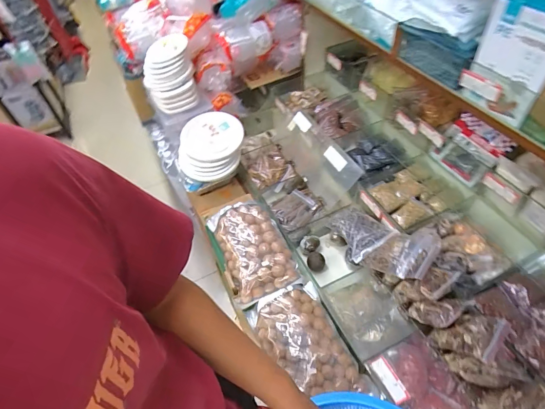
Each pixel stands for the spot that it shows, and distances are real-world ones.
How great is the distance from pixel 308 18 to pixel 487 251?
0.905m

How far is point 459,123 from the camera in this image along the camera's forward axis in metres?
0.937

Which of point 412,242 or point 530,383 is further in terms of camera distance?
point 412,242

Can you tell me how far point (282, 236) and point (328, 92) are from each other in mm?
652

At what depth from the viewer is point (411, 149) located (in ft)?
3.395

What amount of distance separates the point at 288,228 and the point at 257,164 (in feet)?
0.898

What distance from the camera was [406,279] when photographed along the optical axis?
0.768m

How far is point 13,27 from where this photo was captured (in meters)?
1.781

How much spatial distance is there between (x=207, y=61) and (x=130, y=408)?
117.4cm

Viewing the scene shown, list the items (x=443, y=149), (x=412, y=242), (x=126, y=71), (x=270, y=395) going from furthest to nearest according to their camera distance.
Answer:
(x=126, y=71)
(x=443, y=149)
(x=412, y=242)
(x=270, y=395)

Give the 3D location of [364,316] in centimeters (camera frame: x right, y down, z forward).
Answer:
(23.5, 28.4, 84.9)

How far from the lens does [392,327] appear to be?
798 mm

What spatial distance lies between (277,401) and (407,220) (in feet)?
1.988

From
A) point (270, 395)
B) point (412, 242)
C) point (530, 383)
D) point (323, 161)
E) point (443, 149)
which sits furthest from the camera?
point (323, 161)

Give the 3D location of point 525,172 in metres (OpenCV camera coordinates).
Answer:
(0.591, -0.075, 0.779)

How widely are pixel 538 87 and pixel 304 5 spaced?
0.797 m

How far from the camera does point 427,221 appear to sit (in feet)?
2.805

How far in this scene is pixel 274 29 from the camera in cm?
124.0

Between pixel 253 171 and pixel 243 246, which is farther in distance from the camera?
pixel 253 171

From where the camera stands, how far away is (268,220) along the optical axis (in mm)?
1021

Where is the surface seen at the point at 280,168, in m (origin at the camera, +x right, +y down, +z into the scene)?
(0.028, -0.129, 1.180)

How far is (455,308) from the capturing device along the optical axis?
27.87 inches
